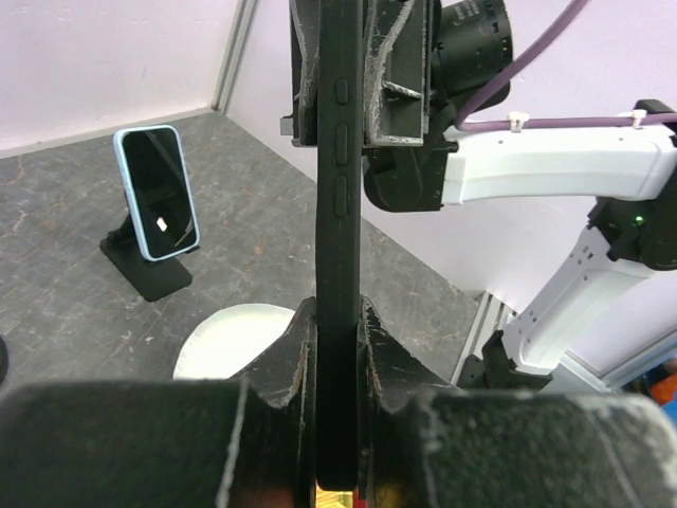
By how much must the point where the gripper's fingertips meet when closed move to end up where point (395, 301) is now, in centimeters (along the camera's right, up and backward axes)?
(9.0, -6.2, -57.9)

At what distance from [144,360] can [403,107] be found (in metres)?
0.419

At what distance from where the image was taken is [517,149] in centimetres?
31.7

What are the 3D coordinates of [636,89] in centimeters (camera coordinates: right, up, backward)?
(43.8, 24.9, -61.6)

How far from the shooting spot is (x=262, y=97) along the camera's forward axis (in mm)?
909

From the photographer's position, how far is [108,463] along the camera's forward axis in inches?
1.20

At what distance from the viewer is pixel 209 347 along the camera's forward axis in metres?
0.446

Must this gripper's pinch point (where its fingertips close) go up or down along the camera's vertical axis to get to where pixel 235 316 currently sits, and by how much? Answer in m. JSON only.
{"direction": "down", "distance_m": 0.053}

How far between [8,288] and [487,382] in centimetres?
60.4

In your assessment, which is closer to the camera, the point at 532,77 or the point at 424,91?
the point at 424,91

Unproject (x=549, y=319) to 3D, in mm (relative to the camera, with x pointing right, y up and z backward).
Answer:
(230, -72, -463)

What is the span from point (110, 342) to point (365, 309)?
1.445 feet

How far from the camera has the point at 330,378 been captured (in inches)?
4.33

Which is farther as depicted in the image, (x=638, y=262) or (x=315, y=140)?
(x=638, y=262)

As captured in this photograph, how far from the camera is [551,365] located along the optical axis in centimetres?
50.4

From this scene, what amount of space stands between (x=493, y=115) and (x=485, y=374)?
433 millimetres

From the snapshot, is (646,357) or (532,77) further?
(646,357)

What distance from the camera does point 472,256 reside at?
84.8cm

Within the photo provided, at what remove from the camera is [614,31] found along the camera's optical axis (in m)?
0.595

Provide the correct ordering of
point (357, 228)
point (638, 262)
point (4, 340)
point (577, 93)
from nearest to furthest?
point (357, 228) < point (638, 262) < point (4, 340) < point (577, 93)

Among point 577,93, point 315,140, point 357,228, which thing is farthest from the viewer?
point 577,93

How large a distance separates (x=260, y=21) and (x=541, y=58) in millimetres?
541

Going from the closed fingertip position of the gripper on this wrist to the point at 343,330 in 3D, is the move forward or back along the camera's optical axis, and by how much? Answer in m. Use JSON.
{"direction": "back", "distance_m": 0.039}

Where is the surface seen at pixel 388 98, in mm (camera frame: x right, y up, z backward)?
(19, 69, -182)

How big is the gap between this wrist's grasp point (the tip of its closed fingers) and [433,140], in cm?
19.5

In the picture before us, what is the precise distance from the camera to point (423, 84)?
200 millimetres

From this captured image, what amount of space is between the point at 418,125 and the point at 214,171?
63.4 cm
